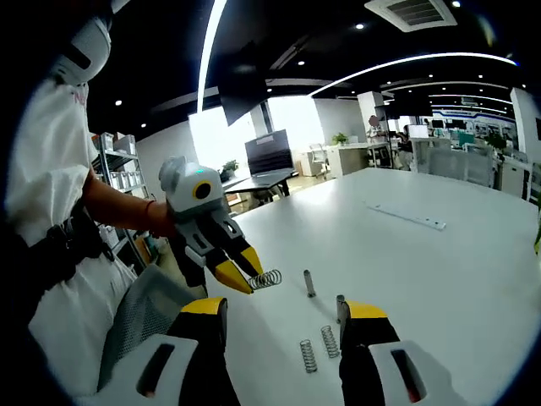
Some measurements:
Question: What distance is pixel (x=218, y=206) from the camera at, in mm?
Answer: 252

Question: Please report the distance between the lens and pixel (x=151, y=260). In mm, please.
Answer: 1879

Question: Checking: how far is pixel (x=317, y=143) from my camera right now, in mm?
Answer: 4761

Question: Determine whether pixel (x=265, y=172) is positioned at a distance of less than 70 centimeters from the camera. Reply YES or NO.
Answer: NO

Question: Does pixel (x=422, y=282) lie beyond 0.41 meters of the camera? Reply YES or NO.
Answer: NO

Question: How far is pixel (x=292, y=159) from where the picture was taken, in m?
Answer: 0.948

